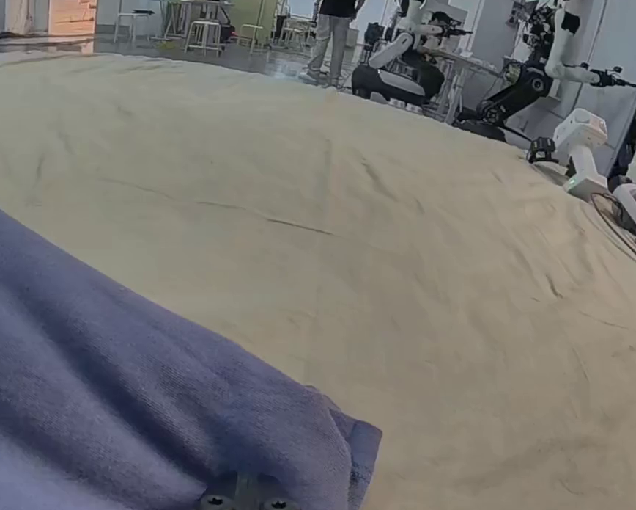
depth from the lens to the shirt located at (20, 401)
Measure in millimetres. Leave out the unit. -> 106
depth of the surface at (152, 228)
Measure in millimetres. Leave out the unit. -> 248
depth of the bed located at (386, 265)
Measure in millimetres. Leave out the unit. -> 284
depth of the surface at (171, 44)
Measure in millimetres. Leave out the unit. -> 5095
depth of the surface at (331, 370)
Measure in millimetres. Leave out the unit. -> 186
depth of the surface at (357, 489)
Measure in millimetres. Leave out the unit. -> 134
